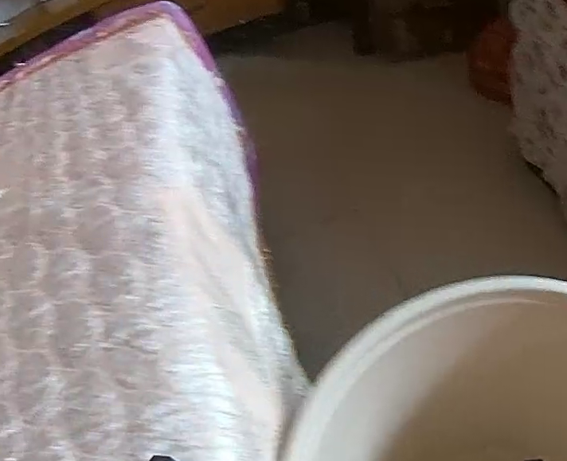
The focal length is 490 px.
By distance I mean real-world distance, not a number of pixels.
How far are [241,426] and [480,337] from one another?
0.615ft

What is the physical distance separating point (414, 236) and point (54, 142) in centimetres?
61.8

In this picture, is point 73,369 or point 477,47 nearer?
point 73,369

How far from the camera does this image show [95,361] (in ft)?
0.670

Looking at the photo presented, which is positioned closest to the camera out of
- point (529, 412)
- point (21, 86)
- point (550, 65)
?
point (529, 412)

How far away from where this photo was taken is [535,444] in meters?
0.351

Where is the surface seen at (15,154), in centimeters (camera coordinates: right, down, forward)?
(-24.6, -8.0, 40.1)

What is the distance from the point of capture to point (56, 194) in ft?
1.053

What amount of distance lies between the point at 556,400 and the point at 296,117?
3.220ft

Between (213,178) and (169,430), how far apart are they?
252mm

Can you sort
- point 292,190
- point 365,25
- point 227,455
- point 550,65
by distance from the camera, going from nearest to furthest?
point 227,455 < point 550,65 < point 292,190 < point 365,25

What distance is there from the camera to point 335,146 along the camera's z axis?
3.502 feet

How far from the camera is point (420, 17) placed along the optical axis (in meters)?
1.215

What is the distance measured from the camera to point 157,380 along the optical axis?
0.620 ft

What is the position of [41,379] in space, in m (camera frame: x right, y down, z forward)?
(-0.118, 0.065, 0.206)

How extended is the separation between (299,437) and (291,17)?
159.4 centimetres

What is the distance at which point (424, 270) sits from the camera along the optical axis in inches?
30.43

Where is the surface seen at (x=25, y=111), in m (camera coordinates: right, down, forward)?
(-0.288, -0.145, 0.483)

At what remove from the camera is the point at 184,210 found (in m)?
0.278

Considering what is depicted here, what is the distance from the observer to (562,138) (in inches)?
26.97

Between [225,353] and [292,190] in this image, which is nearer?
[225,353]

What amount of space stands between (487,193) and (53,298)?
799 mm

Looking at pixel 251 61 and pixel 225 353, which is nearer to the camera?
pixel 225 353
